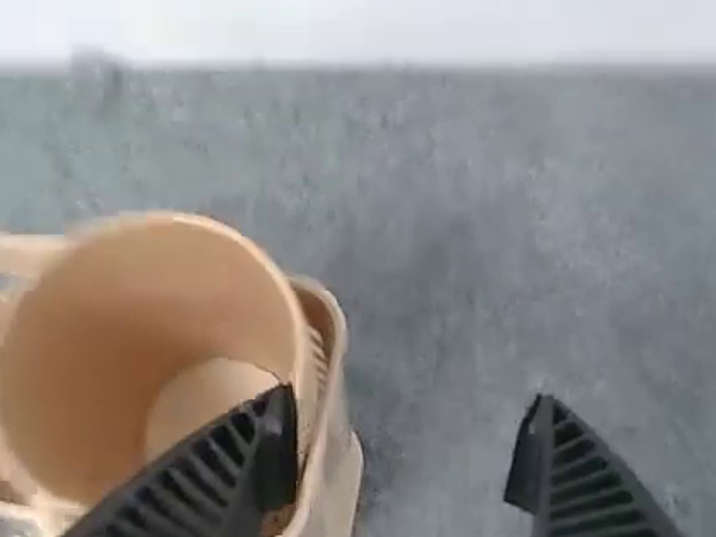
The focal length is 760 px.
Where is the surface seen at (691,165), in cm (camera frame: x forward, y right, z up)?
(40.3, 17.3, 5.3)

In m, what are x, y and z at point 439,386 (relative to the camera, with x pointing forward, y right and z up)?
(0.359, 0.038, -0.056)

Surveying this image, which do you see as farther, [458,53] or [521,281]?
[458,53]

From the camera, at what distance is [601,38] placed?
415 mm

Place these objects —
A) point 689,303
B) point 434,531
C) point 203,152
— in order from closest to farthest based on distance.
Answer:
point 434,531 < point 689,303 < point 203,152

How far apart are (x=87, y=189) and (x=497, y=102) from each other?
0.228m

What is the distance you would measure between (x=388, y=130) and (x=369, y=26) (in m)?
0.055

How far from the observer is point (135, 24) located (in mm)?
415

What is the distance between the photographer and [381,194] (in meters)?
0.406

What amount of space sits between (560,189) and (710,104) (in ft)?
0.320

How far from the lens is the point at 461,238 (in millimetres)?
393

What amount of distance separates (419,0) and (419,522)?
0.835 ft

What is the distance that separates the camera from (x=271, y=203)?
0.406 metres

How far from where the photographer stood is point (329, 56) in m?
0.433

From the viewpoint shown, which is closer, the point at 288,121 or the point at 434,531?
the point at 434,531

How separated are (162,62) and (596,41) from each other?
0.239 m

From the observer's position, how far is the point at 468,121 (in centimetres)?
42.3

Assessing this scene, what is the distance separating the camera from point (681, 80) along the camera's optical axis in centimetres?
42.6

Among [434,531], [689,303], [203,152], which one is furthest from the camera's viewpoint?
[203,152]

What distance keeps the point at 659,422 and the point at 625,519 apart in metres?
0.268

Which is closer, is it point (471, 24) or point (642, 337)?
point (642, 337)

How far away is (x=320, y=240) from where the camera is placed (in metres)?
0.396

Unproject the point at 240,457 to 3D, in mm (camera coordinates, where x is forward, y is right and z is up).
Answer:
(112, -17, -28)
